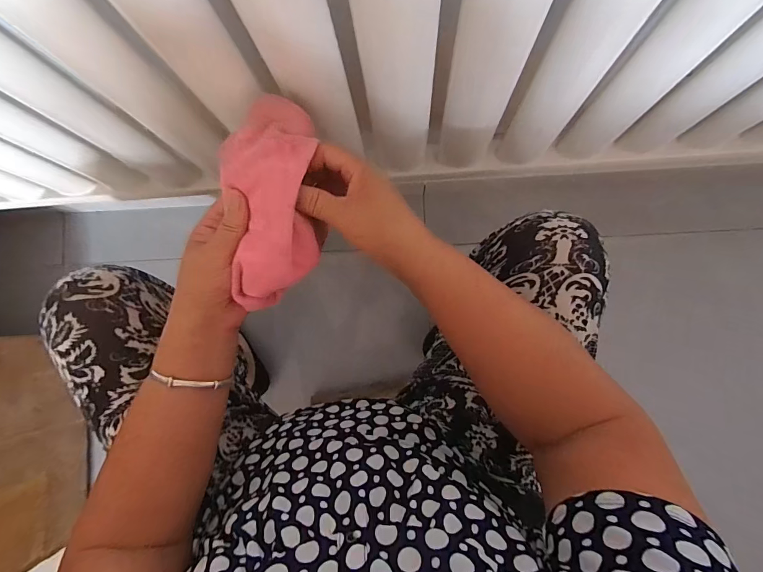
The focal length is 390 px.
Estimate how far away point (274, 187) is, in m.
0.29
